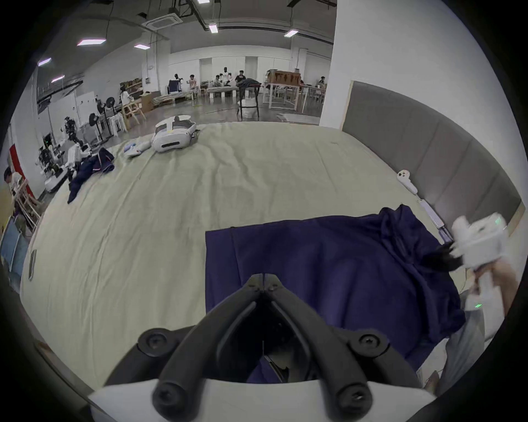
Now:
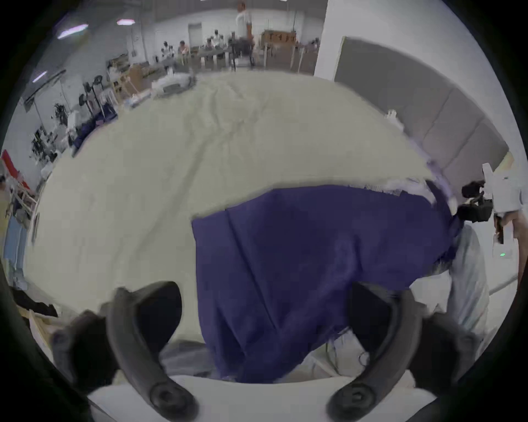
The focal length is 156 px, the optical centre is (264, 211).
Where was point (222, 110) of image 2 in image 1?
[221, 195]
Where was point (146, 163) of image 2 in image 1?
[137, 271]
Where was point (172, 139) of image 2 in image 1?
[162, 239]
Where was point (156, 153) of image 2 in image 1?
[146, 257]
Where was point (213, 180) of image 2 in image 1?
hidden
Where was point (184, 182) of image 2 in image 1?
[182, 316]
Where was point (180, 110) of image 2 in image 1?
[174, 184]
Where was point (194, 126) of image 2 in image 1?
[188, 221]
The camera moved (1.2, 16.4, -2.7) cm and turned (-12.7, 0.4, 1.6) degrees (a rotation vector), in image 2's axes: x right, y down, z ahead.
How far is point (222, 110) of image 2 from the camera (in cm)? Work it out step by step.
Match in image 1: (221, 195)
Lens distortion: too large to triangulate
Estimated depth ≈ 35.6 cm
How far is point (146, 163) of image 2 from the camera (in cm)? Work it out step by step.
Match in image 1: (137, 271)
Lens distortion: too large to triangulate
Estimated depth ≈ 25.3 cm
